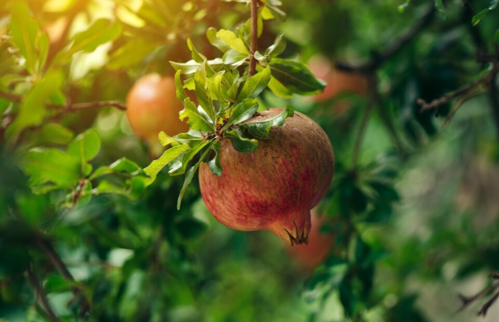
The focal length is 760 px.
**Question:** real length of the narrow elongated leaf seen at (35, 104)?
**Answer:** 6.1 centimetres

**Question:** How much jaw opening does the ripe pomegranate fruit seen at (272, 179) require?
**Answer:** 10.4 centimetres

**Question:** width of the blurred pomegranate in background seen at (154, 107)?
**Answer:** 6.8 centimetres

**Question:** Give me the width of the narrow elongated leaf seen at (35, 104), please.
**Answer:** 2.0 centimetres

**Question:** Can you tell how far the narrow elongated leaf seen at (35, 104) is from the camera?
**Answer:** 55.6 centimetres

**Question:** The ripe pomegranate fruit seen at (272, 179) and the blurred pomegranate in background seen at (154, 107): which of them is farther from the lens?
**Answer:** the blurred pomegranate in background

